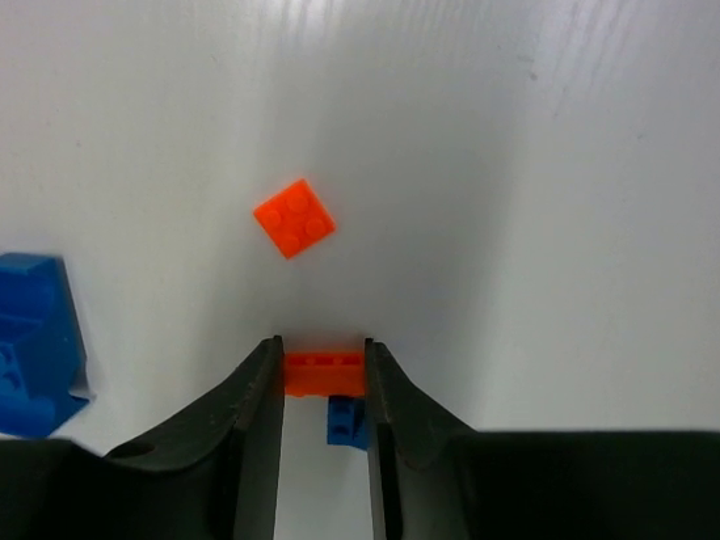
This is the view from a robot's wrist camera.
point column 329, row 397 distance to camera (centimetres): 15
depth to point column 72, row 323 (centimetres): 14
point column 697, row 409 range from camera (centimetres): 16
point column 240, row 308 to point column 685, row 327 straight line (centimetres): 13
